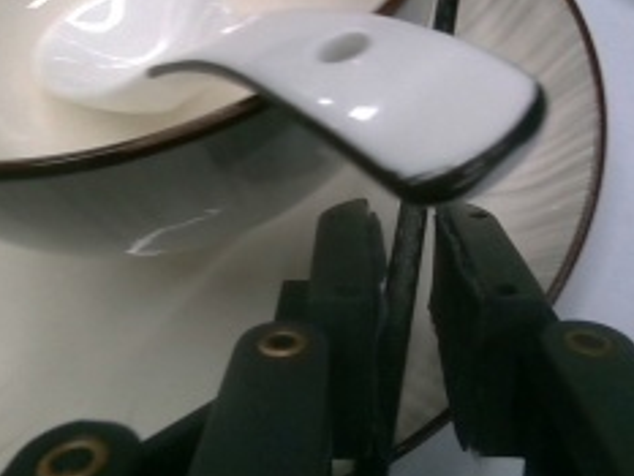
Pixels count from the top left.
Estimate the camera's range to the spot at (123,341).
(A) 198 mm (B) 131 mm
(B) 131 mm

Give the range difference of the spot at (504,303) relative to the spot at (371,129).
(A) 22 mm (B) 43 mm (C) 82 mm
(A) 22 mm

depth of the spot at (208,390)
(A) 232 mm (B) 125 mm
(B) 125 mm

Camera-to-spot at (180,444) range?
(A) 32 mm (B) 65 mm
(B) 65 mm

